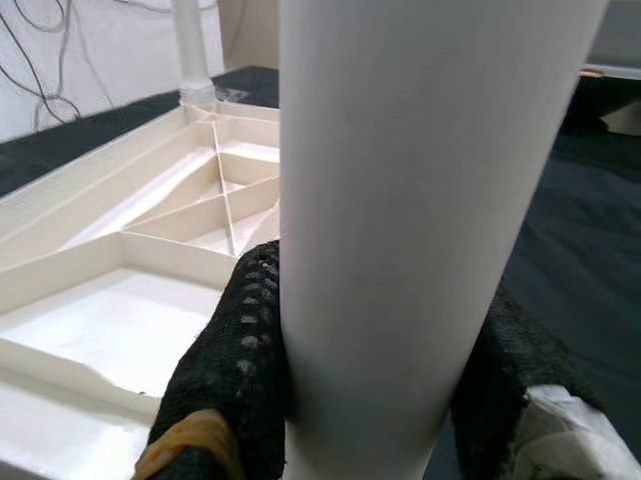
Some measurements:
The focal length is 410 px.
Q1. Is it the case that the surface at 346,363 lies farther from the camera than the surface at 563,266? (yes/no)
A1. No

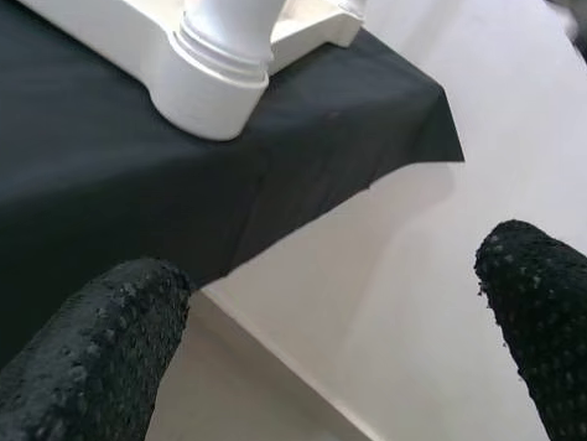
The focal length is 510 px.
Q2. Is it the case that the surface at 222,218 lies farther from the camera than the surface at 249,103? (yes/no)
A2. Yes

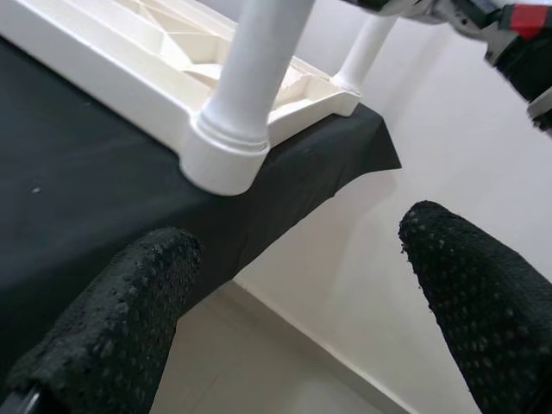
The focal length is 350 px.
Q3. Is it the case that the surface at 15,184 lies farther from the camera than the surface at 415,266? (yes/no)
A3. Yes

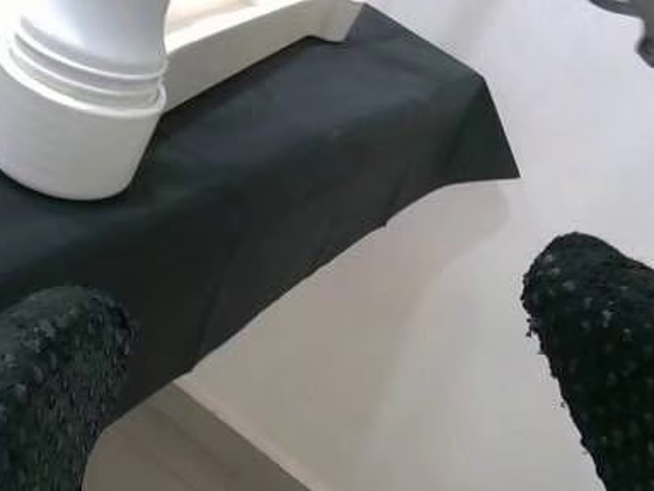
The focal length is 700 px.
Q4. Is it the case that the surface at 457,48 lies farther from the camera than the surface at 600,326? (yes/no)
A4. Yes

